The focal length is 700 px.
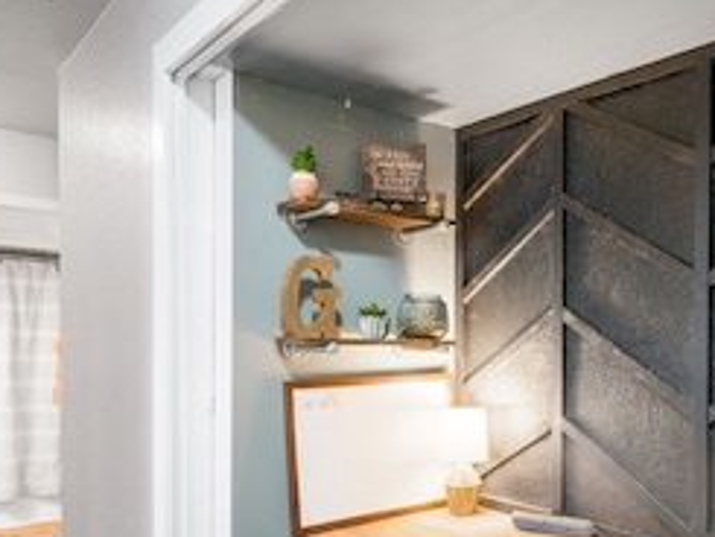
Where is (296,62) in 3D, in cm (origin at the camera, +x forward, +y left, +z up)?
(204, 12, 52)

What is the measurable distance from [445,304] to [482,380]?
287 mm

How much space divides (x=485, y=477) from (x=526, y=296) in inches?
24.1

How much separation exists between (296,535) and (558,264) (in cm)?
107

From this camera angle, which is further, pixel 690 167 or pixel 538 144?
pixel 538 144

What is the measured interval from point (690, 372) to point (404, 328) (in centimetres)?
89

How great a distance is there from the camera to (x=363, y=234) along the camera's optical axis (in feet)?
7.32

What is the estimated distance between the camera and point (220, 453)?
6.32 feet

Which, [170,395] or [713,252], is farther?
[170,395]

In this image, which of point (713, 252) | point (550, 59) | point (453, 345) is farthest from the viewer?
point (453, 345)

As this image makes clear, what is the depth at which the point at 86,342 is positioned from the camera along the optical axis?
8.92 ft

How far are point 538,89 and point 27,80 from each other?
7.15 feet

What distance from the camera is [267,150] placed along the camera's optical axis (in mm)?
2093

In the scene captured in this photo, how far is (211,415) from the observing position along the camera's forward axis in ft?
6.39

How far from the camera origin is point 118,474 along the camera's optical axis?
2335 millimetres

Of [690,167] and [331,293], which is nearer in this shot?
[690,167]

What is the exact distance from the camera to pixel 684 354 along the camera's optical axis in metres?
1.62

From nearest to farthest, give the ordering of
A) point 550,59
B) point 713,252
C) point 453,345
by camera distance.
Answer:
point 713,252 → point 550,59 → point 453,345

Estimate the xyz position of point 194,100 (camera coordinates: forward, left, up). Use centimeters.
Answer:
(204, 38, 40)

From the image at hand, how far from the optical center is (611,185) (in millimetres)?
1890

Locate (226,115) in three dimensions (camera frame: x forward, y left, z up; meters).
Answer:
(2.03, 0.30, 0.37)

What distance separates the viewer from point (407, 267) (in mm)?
2312

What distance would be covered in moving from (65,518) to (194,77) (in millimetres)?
1848
